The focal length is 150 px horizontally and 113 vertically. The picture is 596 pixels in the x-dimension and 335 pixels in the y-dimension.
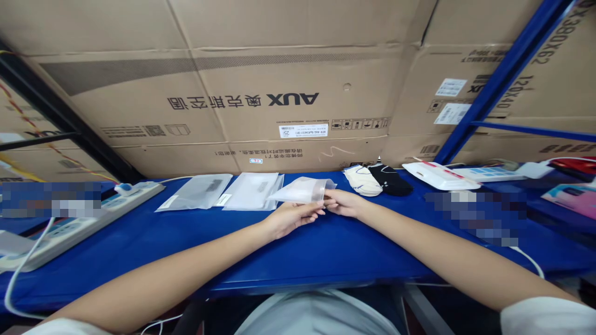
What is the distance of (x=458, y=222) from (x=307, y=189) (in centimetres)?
38.4

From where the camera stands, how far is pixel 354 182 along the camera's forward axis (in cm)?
47.6

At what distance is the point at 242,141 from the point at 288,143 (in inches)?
5.85

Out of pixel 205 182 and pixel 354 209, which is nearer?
pixel 354 209

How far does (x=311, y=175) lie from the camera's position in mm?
558

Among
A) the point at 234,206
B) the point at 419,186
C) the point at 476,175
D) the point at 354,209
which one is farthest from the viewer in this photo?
the point at 476,175

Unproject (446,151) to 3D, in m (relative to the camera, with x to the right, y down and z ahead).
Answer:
(0.515, -0.078, 0.537)

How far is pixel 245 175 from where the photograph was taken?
544 mm

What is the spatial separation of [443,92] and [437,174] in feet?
1.007

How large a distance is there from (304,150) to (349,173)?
0.191m

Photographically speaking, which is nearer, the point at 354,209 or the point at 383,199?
the point at 354,209

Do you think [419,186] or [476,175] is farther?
[476,175]

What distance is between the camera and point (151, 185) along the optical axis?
47.7cm

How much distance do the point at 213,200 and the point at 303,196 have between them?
0.869 ft

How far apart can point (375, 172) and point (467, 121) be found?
33.2 centimetres

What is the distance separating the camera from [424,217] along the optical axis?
408 millimetres

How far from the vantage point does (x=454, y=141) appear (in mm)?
509

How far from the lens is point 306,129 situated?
44.8cm

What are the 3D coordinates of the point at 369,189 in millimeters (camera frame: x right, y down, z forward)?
(190, 82, 427)

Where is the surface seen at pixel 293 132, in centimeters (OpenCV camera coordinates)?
(-2.9, -14.0, 45.1)

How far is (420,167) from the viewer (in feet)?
1.675

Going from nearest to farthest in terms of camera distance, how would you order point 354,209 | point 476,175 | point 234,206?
point 354,209, point 234,206, point 476,175

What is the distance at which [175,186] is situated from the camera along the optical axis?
51.6 cm
